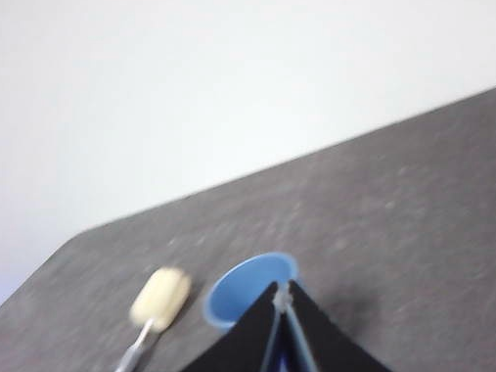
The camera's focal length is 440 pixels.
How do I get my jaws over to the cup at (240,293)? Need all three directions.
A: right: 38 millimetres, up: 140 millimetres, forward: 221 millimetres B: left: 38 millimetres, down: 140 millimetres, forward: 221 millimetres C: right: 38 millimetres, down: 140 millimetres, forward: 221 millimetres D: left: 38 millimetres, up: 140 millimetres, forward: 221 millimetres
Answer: B
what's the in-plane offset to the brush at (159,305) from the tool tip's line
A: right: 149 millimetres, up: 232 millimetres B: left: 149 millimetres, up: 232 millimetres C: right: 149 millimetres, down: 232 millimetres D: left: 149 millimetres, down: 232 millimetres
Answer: D
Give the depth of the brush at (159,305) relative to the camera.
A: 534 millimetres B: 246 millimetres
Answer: A
